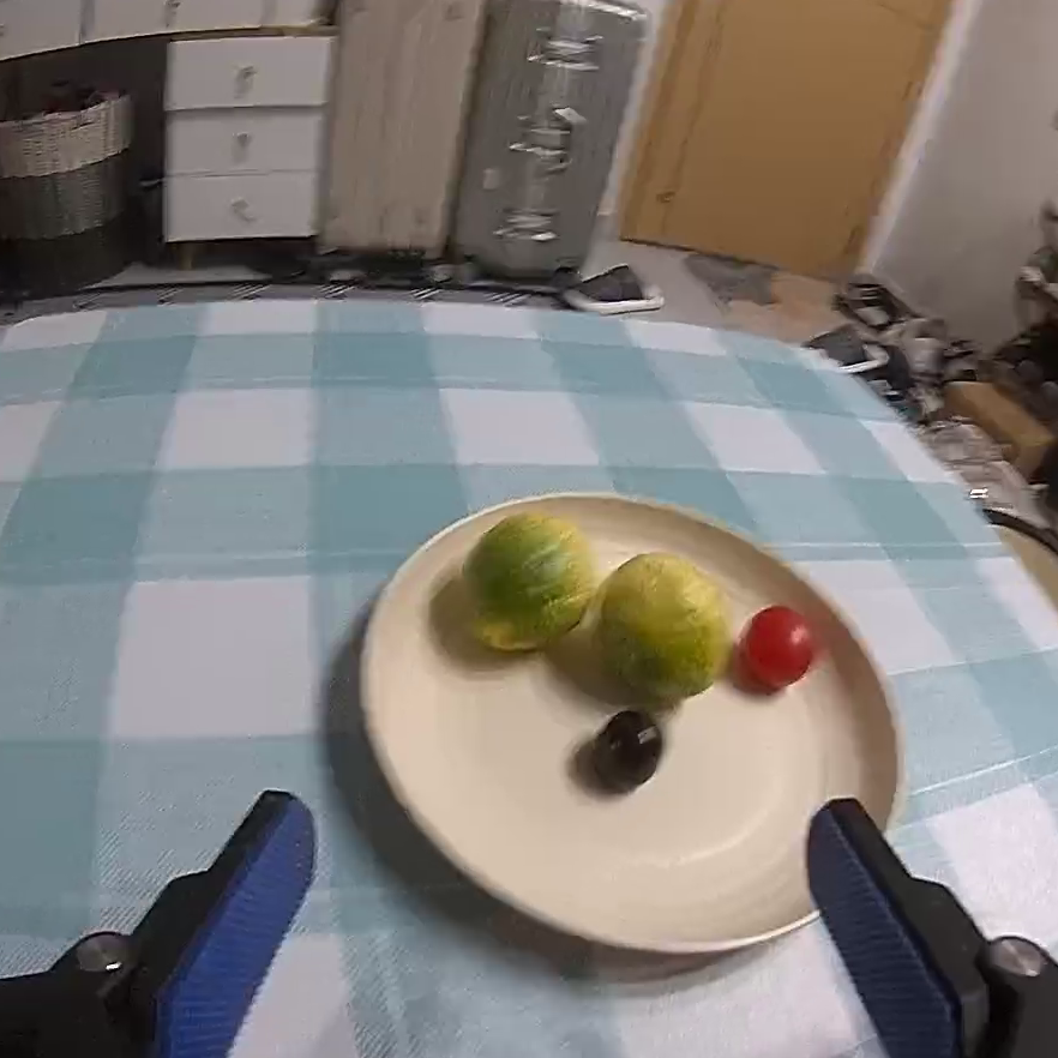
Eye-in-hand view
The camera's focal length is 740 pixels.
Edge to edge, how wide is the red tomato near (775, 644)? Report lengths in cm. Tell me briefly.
I'd estimate 3.9 cm.

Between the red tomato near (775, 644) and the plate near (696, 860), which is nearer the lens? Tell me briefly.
The plate, I think.

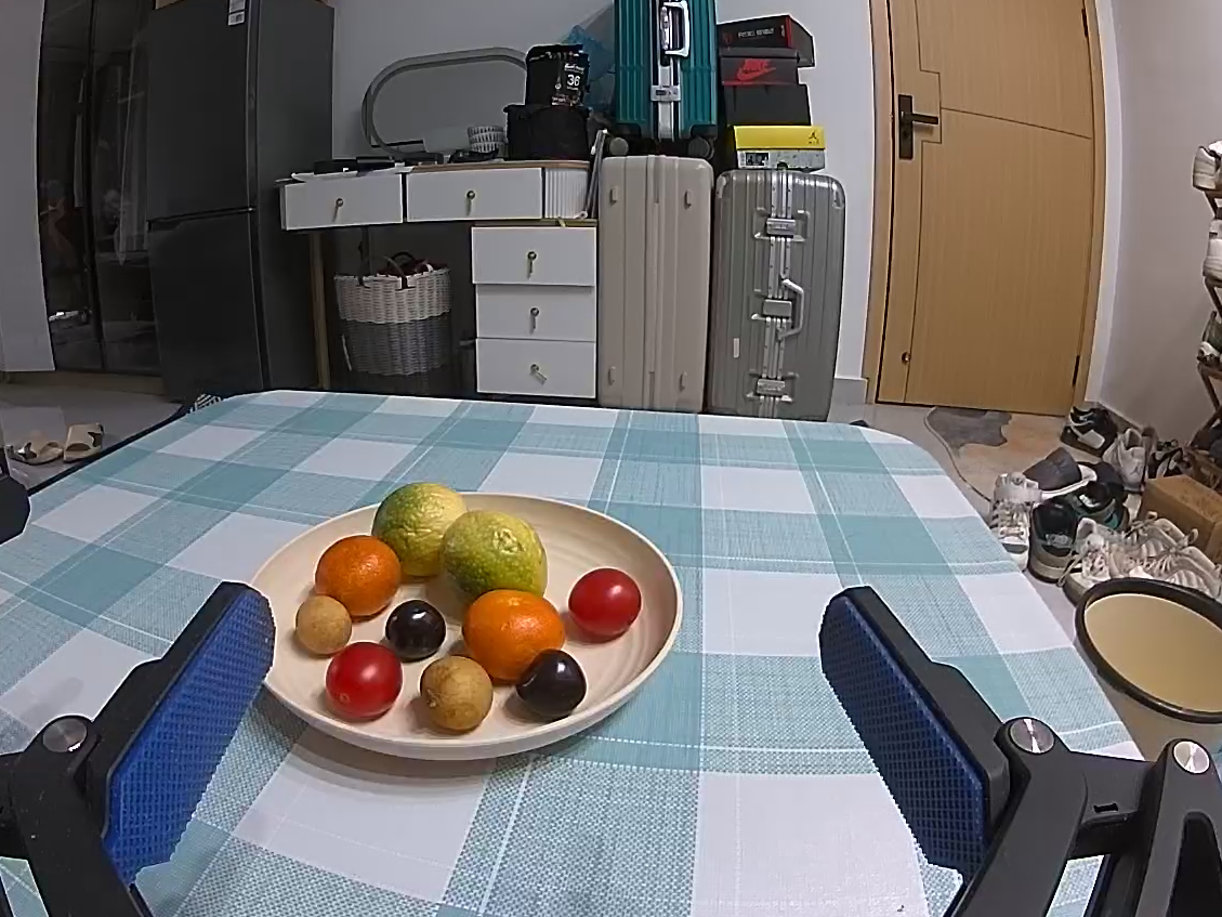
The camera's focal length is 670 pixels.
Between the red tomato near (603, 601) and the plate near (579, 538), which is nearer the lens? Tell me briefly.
The red tomato, I think.

